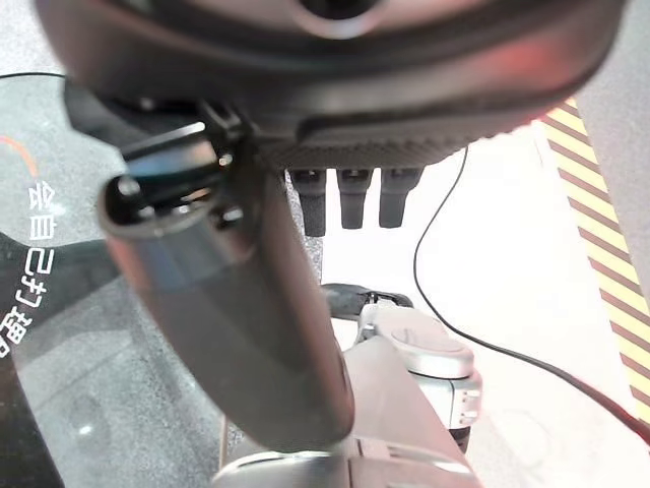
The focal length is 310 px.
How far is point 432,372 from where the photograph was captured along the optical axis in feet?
0.883

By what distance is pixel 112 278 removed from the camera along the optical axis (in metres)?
0.251

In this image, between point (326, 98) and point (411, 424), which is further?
point (411, 424)

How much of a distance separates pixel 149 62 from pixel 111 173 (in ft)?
0.865

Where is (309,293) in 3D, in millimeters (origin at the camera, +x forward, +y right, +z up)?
(77, -4, -10)

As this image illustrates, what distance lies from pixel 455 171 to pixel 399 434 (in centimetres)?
61.0

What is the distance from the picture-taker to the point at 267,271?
61 mm

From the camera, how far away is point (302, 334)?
0.076m

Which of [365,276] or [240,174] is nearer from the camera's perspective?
[240,174]

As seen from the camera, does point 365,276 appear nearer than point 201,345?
No

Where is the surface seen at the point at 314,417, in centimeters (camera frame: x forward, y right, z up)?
(9.6, -0.3, -5.1)

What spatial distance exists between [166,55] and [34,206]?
12.60 inches

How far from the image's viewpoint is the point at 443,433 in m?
0.148

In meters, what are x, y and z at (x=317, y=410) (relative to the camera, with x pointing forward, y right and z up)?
(0.095, -0.002, -0.048)

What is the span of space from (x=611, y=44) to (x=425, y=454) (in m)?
0.145

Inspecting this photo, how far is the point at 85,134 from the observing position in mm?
52

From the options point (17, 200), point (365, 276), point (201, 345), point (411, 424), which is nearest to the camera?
point (201, 345)

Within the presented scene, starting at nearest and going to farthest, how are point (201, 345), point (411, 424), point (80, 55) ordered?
point (80, 55) → point (201, 345) → point (411, 424)

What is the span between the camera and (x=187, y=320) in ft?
0.198

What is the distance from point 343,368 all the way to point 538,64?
0.306ft

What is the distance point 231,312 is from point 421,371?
0.253m

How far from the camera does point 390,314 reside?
36.7cm

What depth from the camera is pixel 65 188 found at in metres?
0.261
